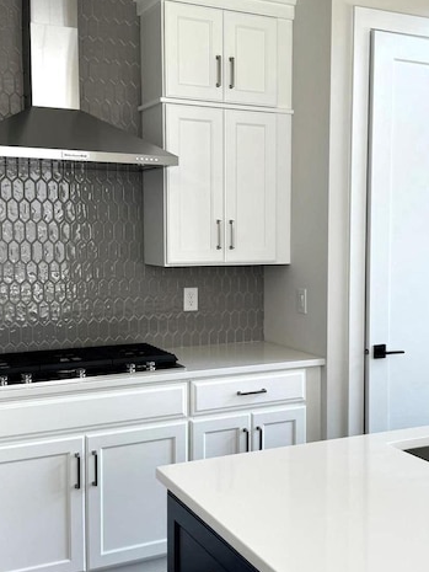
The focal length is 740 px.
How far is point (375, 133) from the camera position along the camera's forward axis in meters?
3.43

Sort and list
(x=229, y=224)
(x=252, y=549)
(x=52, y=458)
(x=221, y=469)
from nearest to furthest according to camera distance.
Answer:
(x=252, y=549)
(x=221, y=469)
(x=52, y=458)
(x=229, y=224)

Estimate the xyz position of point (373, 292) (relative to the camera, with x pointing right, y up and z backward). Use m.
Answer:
(0.75, -0.03, -3.49)

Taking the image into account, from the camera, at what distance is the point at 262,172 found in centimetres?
361

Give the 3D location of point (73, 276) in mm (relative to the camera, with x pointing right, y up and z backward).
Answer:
(-666, 47, -3551)

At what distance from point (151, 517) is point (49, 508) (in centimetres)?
44

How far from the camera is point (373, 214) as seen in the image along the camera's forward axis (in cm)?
345

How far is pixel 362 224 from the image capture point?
136 inches

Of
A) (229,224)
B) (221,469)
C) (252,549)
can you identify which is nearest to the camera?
(252,549)

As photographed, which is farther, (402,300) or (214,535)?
(402,300)

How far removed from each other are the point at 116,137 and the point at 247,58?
81cm

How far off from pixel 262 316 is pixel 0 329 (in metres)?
1.36

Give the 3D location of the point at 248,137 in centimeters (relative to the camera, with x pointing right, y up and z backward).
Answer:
(17, 72, -356)

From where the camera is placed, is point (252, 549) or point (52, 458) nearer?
point (252, 549)

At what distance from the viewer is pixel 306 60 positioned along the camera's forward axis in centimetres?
353

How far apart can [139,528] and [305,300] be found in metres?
1.29

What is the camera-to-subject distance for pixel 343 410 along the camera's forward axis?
138 inches

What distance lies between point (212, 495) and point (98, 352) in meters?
1.78

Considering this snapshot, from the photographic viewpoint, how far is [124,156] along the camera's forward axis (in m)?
3.09

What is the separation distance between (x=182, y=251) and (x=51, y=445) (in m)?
1.05

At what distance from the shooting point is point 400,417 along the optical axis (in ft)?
11.8

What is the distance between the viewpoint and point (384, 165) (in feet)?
11.4
